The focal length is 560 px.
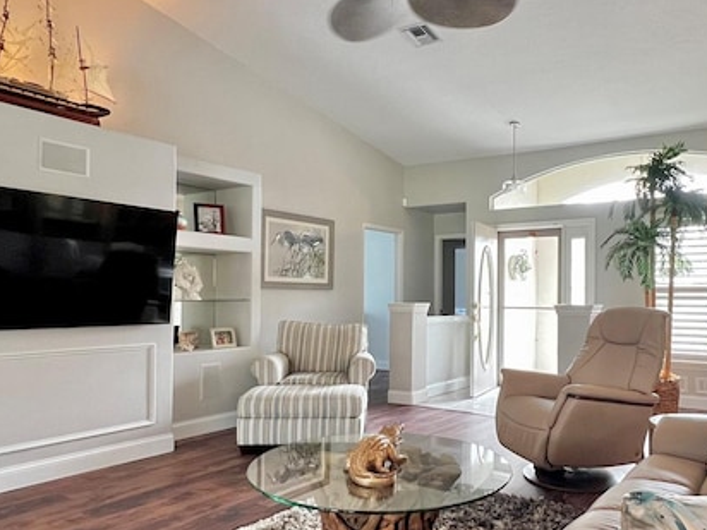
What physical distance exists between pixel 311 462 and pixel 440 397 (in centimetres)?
391

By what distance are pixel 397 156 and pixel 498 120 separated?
171 centimetres

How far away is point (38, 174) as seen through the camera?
3823mm

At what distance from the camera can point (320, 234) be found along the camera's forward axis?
6.23 meters

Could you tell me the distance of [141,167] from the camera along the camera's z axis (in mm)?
4307

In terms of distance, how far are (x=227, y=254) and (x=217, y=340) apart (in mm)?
791

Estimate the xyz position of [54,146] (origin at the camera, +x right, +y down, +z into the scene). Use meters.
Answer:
(-1.86, -0.74, 3.90)

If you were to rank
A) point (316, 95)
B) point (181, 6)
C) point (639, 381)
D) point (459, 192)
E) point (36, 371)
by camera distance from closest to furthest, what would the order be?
point (639, 381), point (36, 371), point (181, 6), point (316, 95), point (459, 192)

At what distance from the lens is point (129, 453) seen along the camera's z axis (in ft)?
13.7

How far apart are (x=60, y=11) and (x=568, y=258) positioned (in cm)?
512

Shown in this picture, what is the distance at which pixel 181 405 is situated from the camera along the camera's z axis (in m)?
4.78

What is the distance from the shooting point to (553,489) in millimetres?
3107

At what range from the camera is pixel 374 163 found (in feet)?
22.8

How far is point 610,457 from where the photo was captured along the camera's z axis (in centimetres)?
299

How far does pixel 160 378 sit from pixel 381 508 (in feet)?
9.41

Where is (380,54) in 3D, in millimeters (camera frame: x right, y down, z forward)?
(247, -1784, 4878)

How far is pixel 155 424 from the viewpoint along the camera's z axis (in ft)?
14.2

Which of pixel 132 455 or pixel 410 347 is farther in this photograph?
pixel 410 347

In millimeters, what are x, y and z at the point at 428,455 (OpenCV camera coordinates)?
(359, 906, 2624)

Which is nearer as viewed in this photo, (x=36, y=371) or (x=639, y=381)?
(x=639, y=381)

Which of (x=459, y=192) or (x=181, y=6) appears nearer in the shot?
(x=181, y=6)

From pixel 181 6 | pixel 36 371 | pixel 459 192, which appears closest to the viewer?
pixel 36 371

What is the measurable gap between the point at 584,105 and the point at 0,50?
4.47 m
